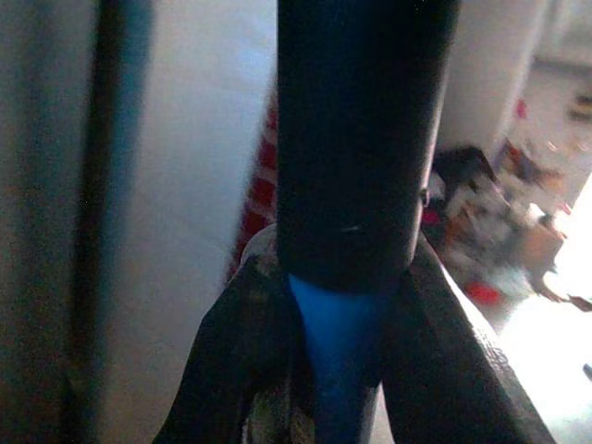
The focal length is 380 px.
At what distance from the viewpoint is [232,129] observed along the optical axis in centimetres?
53.4

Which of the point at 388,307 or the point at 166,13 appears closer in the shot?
the point at 388,307

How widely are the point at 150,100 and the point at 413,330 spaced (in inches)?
26.73

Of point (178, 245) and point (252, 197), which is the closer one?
point (252, 197)

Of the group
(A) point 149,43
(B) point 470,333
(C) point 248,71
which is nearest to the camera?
(B) point 470,333

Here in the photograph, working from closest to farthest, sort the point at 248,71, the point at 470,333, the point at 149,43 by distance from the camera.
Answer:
the point at 470,333
the point at 248,71
the point at 149,43

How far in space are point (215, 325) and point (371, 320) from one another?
27 mm

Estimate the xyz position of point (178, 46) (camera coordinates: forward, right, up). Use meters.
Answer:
(0.582, -0.180, 0.265)

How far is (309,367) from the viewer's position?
70mm

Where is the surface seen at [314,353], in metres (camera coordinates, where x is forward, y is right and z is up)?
(0.069, 0.003, -0.025)

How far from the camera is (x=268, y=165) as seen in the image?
497mm

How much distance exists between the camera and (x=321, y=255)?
0.200ft

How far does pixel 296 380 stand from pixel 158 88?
0.648 metres

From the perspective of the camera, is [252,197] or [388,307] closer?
[388,307]

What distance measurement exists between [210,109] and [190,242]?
214mm

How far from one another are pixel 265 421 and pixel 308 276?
0.079ft

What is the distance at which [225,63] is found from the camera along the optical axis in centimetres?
52.8

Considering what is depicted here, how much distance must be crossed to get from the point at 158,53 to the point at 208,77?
0.128 m

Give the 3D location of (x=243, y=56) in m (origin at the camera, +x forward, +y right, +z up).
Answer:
(0.507, -0.070, 0.217)

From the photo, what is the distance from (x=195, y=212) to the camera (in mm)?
602

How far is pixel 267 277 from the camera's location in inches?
2.57

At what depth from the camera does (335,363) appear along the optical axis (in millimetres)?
69

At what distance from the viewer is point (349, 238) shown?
0.059 metres
